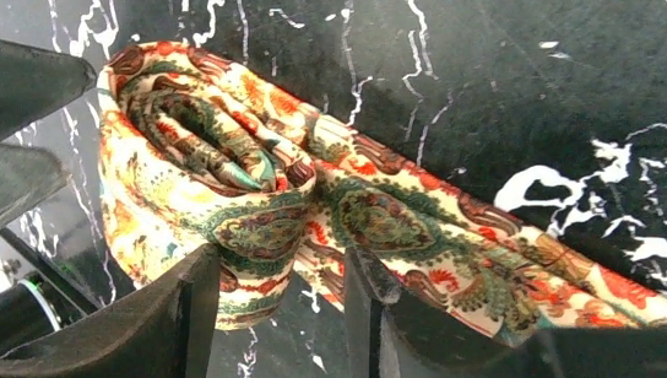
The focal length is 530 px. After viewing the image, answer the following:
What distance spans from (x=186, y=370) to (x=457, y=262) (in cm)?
7.6

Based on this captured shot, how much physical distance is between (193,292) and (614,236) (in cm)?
9.5

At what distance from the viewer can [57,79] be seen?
22.7cm

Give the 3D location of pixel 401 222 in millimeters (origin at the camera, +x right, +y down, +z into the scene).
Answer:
(19, 9, 149)

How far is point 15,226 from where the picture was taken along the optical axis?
429 millimetres

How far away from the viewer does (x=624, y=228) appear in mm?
123

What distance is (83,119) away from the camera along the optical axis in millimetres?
268

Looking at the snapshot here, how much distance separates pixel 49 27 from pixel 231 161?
159mm

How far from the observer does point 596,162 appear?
0.395ft

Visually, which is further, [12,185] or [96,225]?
[96,225]

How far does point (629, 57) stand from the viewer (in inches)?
4.28

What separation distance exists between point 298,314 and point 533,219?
0.11 meters

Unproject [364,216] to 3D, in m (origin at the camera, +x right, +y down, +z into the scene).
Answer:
(0.009, 0.008, 0.157)

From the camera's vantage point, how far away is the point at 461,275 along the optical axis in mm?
144

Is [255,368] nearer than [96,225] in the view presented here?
Yes

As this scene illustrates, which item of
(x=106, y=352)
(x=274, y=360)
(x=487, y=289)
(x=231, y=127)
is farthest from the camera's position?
(x=274, y=360)

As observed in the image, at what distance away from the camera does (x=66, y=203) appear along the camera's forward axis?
1.074ft

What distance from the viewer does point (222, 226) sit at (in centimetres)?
14.1

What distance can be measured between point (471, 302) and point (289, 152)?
6.6cm

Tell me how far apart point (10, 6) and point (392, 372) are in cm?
29.4

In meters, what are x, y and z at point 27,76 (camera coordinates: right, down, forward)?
(-0.132, -0.048, 0.222)

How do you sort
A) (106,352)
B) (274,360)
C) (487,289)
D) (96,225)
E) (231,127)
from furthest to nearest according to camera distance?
1. (96,225)
2. (274,360)
3. (231,127)
4. (487,289)
5. (106,352)
